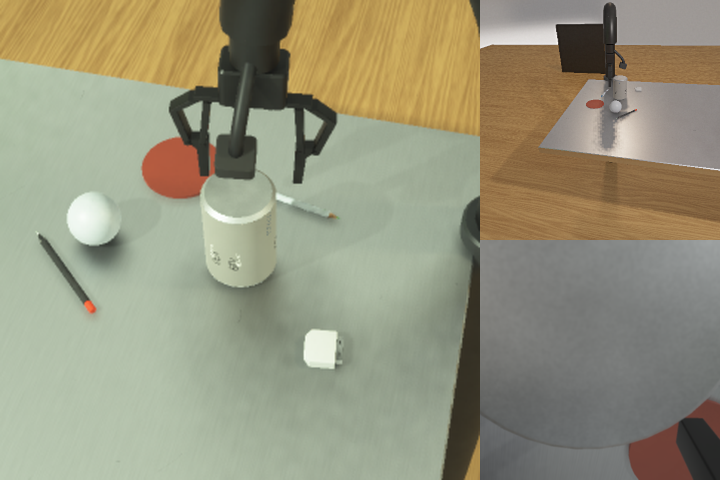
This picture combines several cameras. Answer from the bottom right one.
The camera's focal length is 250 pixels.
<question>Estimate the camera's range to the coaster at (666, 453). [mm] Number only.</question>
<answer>197</answer>
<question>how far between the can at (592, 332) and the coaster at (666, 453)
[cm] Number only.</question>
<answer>17.6</answer>
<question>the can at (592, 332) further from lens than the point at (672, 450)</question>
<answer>nope</answer>
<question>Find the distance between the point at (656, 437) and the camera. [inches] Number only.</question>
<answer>7.5</answer>
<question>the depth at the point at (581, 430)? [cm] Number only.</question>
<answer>5.8</answer>
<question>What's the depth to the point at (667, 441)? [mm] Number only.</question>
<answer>192</answer>
